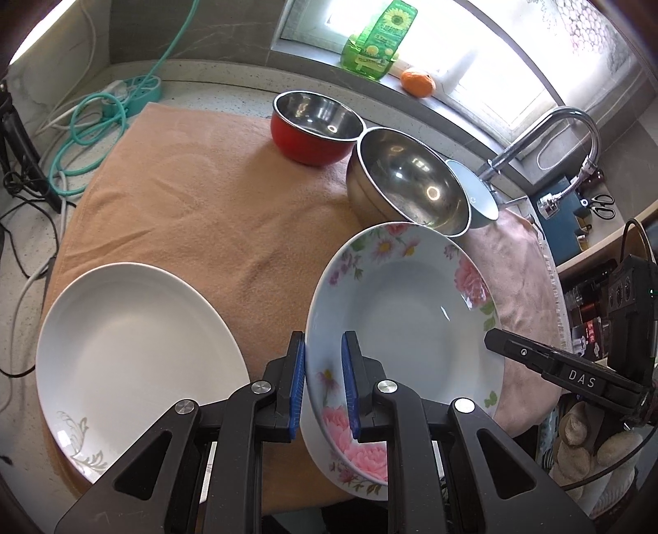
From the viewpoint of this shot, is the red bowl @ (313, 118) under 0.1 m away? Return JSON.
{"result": false}
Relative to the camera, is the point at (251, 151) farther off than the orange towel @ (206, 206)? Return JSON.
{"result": true}
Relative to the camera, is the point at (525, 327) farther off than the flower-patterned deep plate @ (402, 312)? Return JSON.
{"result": true}
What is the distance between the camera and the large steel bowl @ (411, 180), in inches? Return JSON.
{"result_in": 10.7}
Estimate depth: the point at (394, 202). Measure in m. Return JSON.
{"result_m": 0.258}
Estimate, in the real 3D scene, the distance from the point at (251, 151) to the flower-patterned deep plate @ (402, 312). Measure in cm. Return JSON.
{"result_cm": 23.3}
